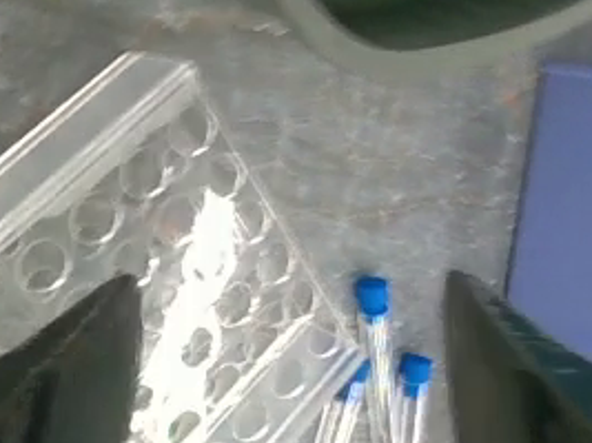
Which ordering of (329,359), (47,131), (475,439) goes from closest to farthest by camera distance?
(475,439) → (47,131) → (329,359)

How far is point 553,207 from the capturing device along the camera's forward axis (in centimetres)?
40.3

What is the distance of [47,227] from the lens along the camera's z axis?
0.264 m

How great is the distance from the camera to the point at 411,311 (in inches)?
15.12

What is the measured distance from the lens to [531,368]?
0.321 feet

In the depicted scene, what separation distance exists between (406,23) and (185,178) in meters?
0.091

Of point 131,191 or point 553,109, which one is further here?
point 553,109

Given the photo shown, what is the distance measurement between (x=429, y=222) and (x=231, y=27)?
0.442 feet

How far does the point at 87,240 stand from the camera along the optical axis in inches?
10.80

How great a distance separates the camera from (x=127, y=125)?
274 millimetres

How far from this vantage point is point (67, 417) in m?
0.103

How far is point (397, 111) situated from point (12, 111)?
0.526 ft

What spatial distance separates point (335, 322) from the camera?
354 millimetres

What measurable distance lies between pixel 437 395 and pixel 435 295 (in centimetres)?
5.1

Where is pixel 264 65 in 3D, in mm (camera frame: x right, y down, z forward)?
(-11, -55, 303)

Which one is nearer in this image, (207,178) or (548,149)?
(207,178)

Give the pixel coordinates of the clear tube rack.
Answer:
(158, 295)

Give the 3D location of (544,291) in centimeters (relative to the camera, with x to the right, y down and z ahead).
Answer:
(11.6, 3.2, 40.7)
